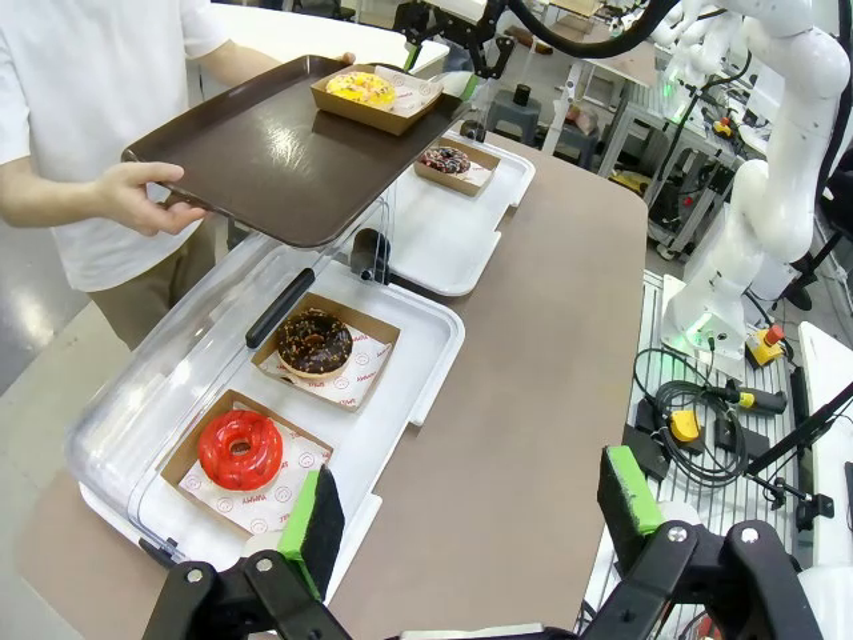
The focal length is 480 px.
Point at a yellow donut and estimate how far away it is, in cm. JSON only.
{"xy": [363, 87], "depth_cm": 57.7}
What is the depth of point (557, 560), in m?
0.49
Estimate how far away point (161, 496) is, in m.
0.44
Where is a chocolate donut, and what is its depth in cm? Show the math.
Pixel: (315, 343)
Opposite edges: (280, 359), (348, 329)
Span in pixels = sqrt((348 - 280)^2 + (359 - 329)^2) = 74 px
Real span: about 9.4 cm
Distance from the camera = focal length * real span / span in pixels = 480 * 9.4 / 74 = 61.0 cm
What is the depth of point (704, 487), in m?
0.72
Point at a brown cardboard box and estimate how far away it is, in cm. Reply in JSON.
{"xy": [487, 160], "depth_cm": 93.9}
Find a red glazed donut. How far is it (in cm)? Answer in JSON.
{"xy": [241, 447], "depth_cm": 48.5}
